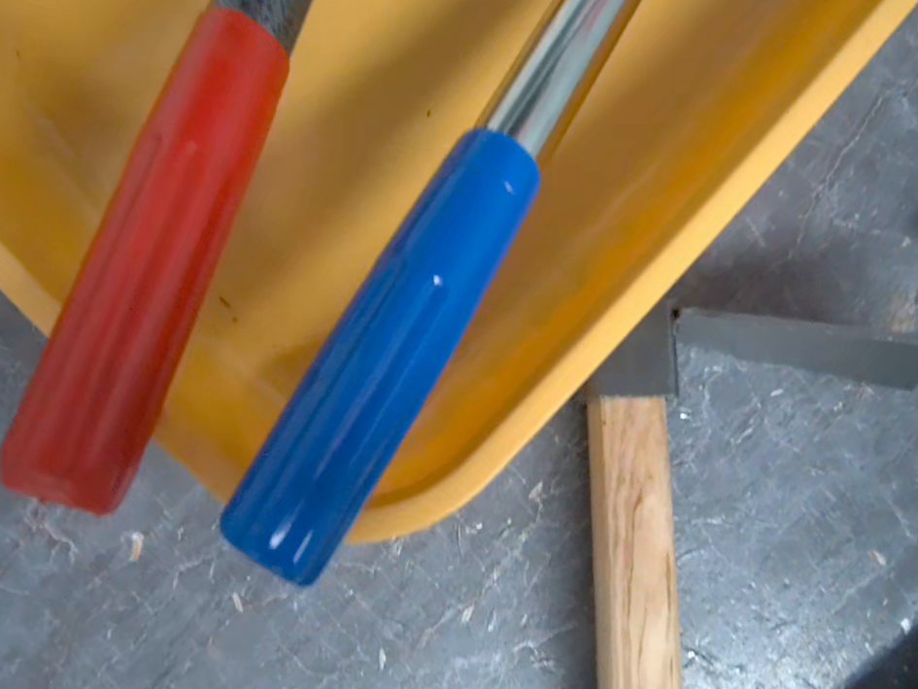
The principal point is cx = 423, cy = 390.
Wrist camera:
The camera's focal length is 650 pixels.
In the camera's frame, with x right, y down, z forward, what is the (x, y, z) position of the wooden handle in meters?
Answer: [0.063, 0.027, 0.204]
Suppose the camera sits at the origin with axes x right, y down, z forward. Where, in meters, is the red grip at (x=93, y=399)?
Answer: [-0.069, 0.003, 0.132]
